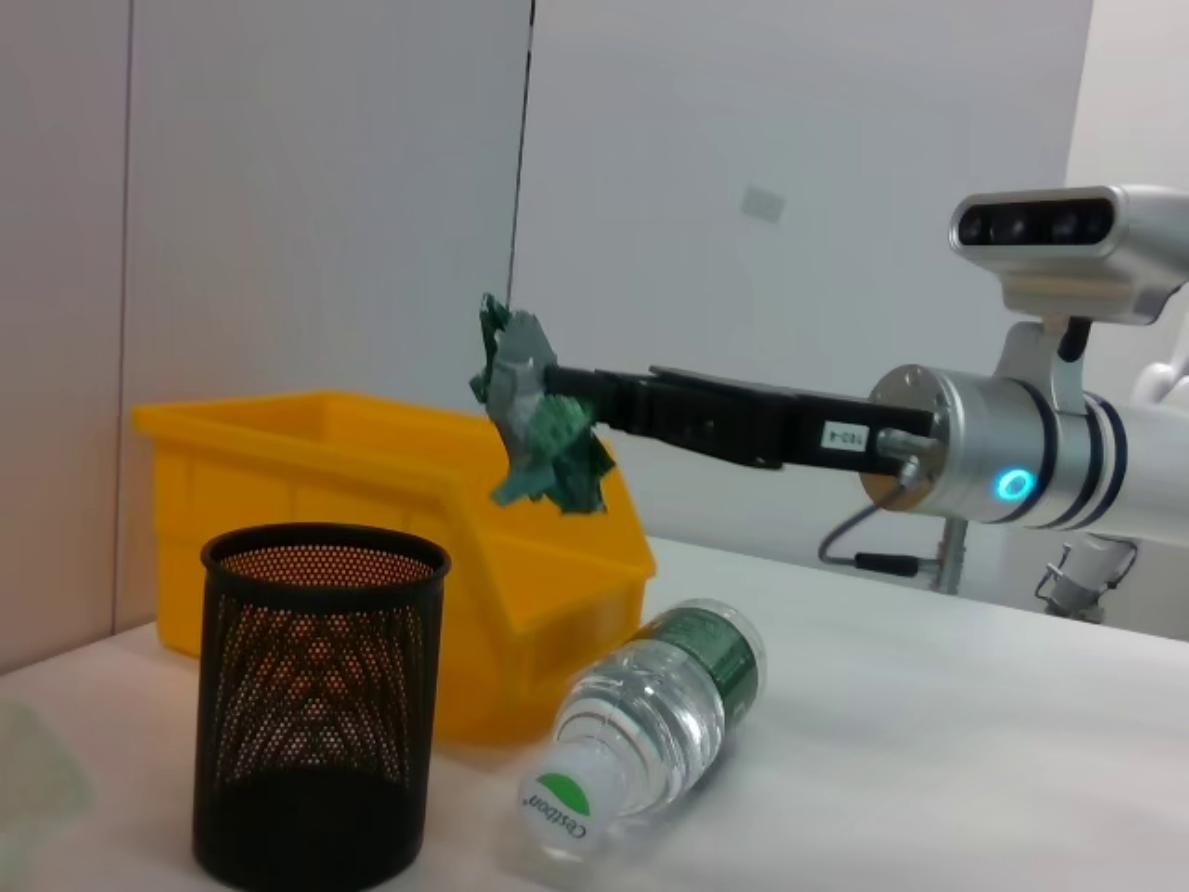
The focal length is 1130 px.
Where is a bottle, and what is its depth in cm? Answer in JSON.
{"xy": [641, 744], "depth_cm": 40.9}
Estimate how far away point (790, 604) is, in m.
0.747
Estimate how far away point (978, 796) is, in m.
0.492
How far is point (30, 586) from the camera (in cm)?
52.7
